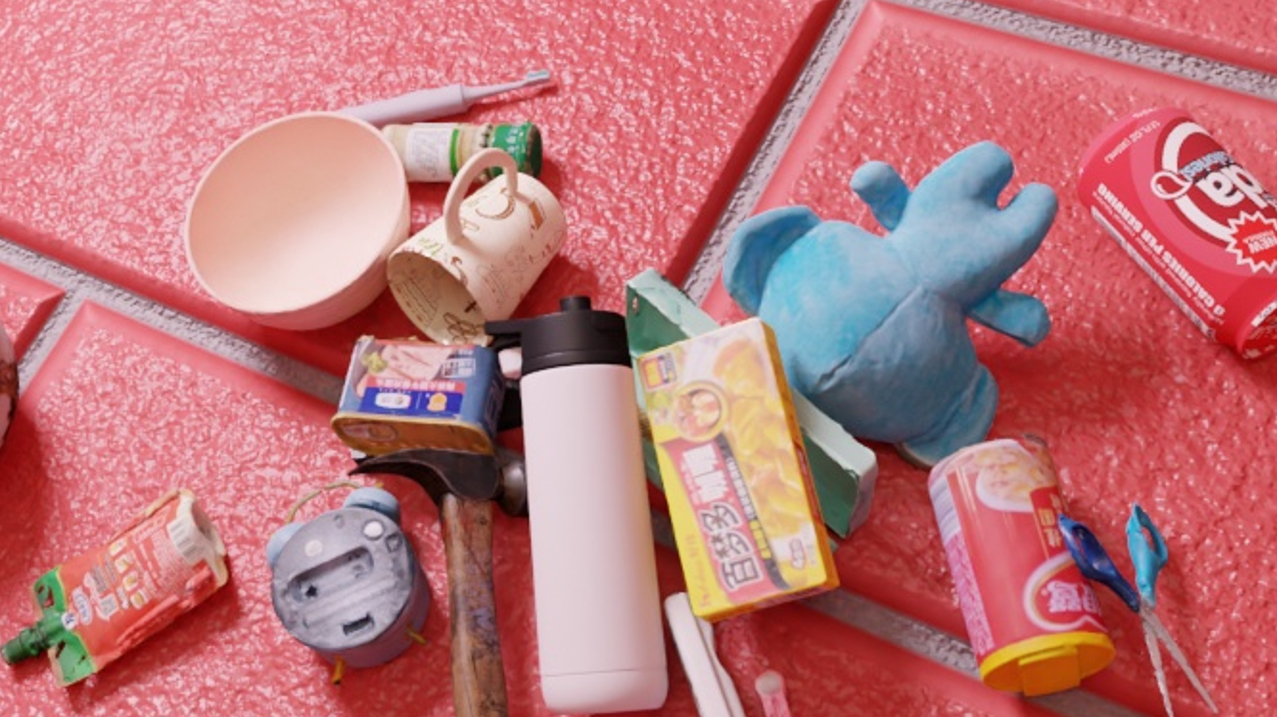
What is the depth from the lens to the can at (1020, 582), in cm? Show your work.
Edge pixels: (975, 444), (1057, 692)
Real span across the view ≈ 13.7 cm
Span in the image = √((1057 - 975)² + (692 - 444)²) = 261 px
Focal length ≈ 1760 px
Depth = focal length · real span / span in the image = 1760 · 13.7 / 261 = 92.4 cm
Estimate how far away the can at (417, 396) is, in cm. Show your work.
Edge pixels: (340, 395), (501, 395)
Real span across the view ≈ 9.7 cm
Span in the image = 501 - 340 = 161 px
Depth = focal length · real span / span in the image = 1760 · 9.7 / 161 = 106.0 cm
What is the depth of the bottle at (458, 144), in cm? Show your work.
Edge pixels: (393, 148), (543, 147)
Real span across the view ≈ 9.9 cm
Span in the image = √((543 - 393)² + (148 - 147)²) = 150 px
Depth = focal length · real span / span in the image = 1760 · 9.9 / 150 = 116.2 cm
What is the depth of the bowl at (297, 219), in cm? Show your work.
Edge pixels: (184, 221), (410, 219)
Real span across the view ≈ 14.7 cm
Span in the image = √((410 - 184)² + (221 - 219)²) = 226 px
Depth = focal length · real span / span in the image = 1760 · 14.7 / 226 = 114.5 cm
